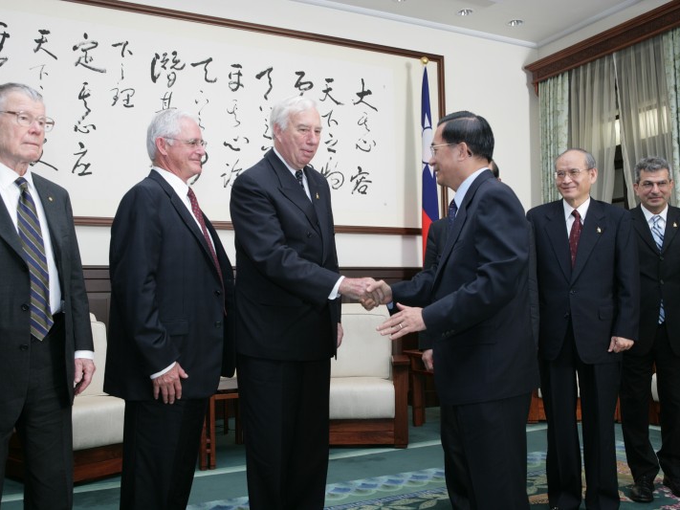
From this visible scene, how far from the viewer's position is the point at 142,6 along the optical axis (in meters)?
4.73

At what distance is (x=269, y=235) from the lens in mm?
2203

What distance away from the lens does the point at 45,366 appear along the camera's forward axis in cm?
194

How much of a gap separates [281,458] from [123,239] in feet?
2.81

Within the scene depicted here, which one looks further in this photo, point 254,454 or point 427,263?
point 427,263

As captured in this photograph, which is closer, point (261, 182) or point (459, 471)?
point (261, 182)

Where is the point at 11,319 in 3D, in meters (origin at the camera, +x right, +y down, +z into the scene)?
(-0.86, 0.17, 1.85)

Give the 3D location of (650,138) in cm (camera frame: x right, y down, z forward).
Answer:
(230, -86, 516)

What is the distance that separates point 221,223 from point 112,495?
2.13 metres

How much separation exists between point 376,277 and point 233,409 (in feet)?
4.79

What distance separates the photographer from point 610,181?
5513 mm

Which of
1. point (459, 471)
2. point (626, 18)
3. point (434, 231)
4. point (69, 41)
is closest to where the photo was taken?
point (459, 471)

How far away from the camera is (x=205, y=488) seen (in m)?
3.40

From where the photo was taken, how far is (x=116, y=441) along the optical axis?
11.7 ft

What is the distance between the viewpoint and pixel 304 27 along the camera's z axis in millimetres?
5313

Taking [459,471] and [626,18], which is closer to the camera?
[459,471]

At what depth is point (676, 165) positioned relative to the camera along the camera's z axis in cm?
492

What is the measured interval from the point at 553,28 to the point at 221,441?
14.0 feet

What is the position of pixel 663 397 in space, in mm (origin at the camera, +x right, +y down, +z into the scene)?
(1512, 666, 3260)

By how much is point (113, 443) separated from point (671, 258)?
9.45 ft

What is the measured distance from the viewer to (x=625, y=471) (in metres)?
3.54

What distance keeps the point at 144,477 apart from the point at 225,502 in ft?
3.75

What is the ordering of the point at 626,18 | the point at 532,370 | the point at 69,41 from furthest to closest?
the point at 626,18 > the point at 69,41 > the point at 532,370
